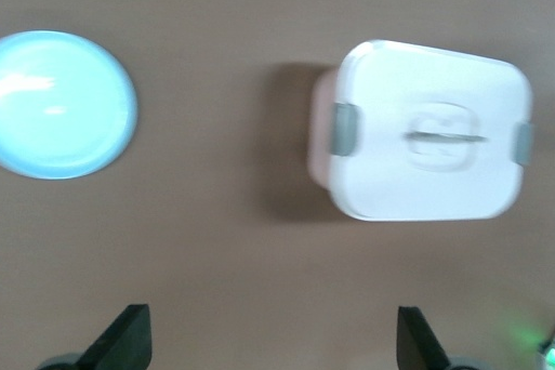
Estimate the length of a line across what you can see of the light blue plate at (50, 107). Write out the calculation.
Physical size ≈ 18.5 cm
Edge pixels: (48, 31), (48, 179)
Apparent size = 179 − 31 = 148 px
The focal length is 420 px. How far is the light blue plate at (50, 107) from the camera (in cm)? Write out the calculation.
Depth = focal length × physical size ÷ apparent size = 420 × 18.5 ÷ 148 = 52.5 cm
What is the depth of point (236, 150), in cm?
63.9
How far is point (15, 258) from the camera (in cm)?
55.0
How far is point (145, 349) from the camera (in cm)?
14.8
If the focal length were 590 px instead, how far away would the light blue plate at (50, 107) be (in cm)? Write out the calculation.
Depth = focal length × physical size ÷ apparent size = 590 × 18.5 ÷ 148 = 73.8 cm
